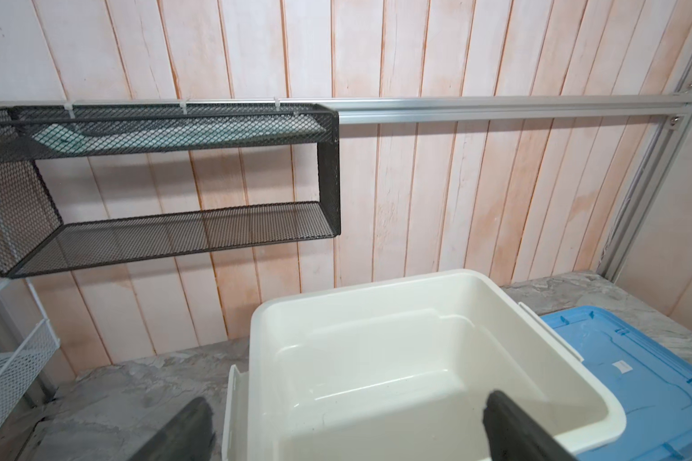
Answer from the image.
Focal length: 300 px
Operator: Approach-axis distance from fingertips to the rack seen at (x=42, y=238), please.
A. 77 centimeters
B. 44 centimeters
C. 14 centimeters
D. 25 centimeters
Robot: D
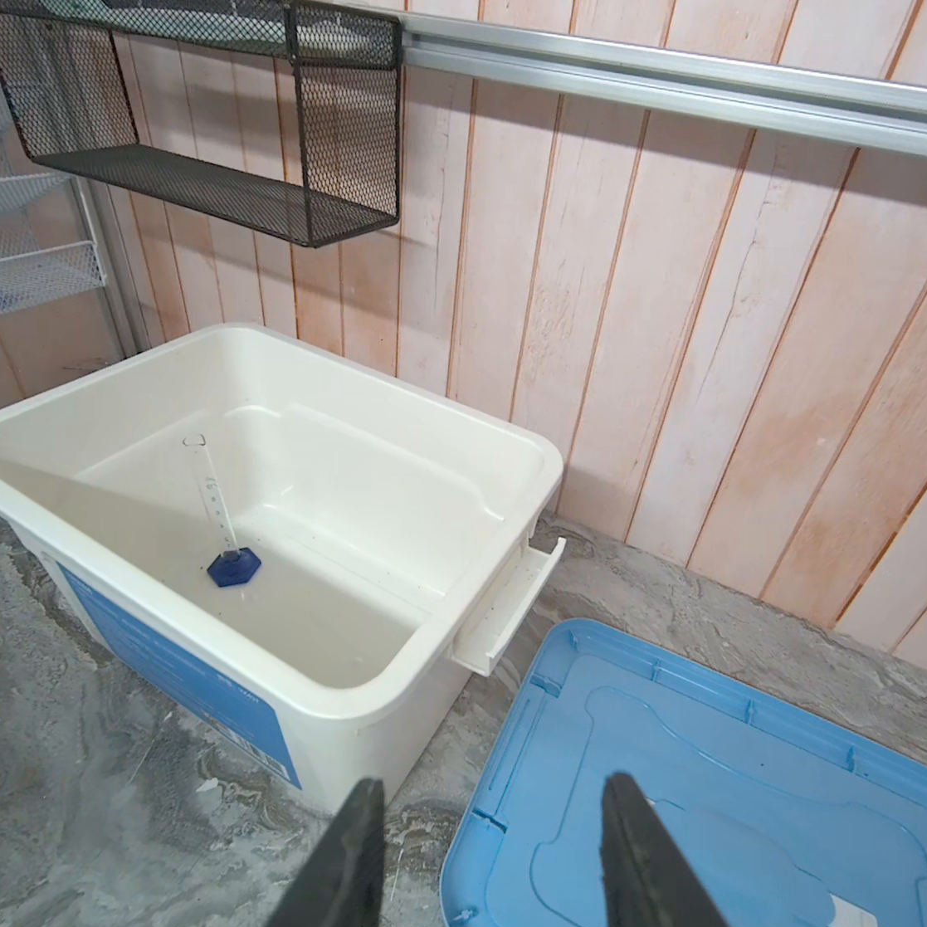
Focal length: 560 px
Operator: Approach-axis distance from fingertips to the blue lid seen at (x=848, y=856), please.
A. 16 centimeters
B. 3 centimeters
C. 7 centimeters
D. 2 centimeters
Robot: A
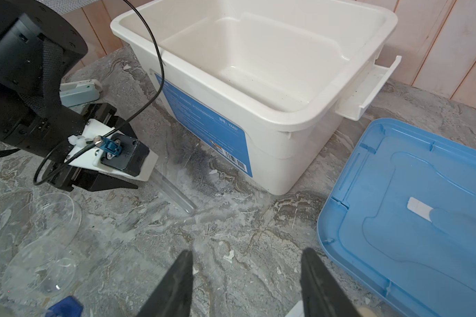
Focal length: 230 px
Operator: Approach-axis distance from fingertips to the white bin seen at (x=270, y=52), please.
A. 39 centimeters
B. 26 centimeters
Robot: A
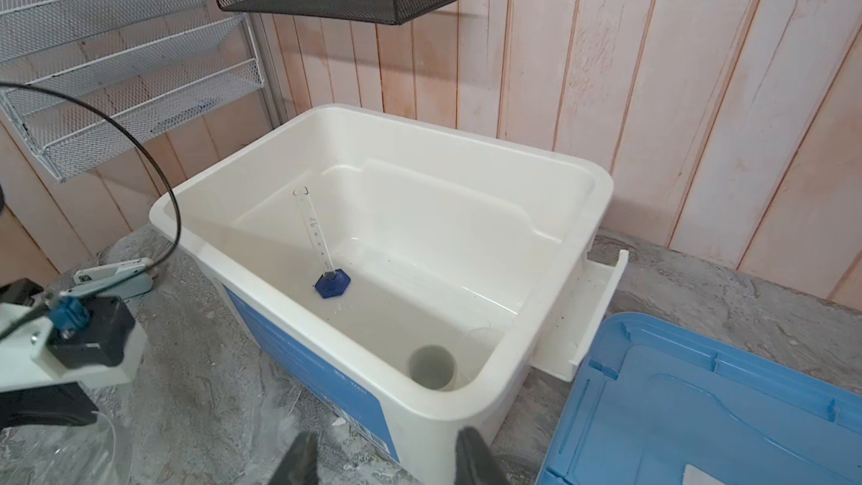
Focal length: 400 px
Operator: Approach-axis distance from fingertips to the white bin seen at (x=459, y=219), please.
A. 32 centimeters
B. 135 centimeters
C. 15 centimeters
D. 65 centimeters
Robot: A
